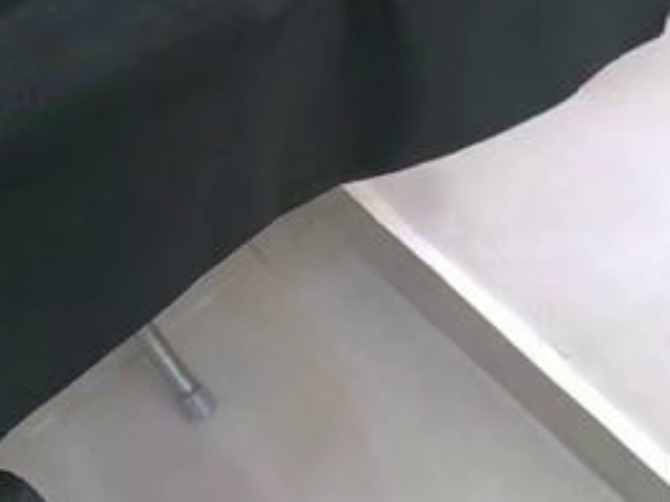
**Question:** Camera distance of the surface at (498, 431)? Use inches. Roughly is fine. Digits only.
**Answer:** 37

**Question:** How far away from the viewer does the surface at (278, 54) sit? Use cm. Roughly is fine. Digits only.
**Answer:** 24

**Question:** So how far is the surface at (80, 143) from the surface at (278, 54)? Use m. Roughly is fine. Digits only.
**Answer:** 0.05

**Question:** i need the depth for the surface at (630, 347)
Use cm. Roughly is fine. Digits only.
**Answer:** 86

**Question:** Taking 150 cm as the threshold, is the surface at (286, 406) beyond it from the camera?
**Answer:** nope

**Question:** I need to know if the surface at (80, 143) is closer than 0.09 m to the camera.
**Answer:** nope

